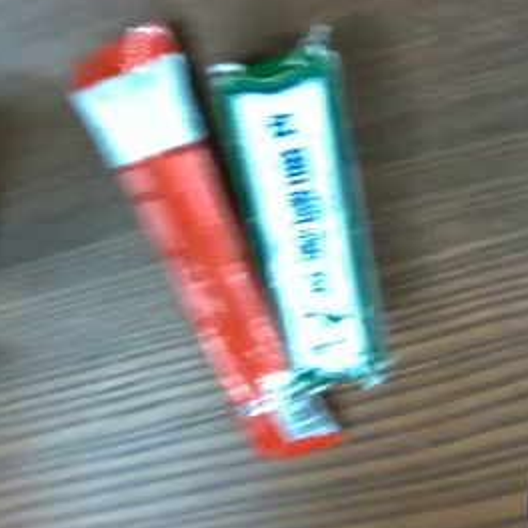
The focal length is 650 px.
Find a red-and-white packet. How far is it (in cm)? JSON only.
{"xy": [133, 93], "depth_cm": 18.8}
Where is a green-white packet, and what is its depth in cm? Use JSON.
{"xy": [279, 95], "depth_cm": 16.5}
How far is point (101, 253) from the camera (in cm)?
21.9
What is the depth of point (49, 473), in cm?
25.9
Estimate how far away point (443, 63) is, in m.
0.184
